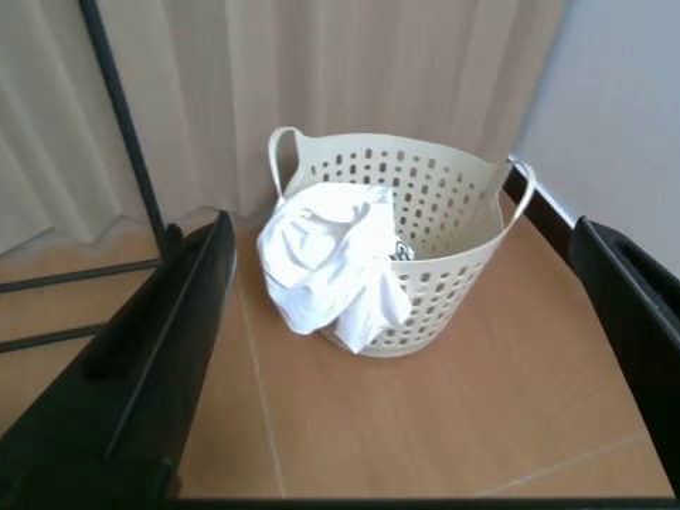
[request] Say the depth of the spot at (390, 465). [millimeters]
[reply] roughly 785 mm
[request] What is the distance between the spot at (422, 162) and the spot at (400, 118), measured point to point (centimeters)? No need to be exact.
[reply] roughly 24 cm
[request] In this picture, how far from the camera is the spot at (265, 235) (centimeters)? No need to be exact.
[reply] roughly 71 cm
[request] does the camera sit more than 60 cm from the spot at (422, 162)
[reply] yes
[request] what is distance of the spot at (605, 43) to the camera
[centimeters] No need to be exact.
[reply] roughly 96 cm
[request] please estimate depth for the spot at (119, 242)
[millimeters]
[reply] roughly 1155 mm
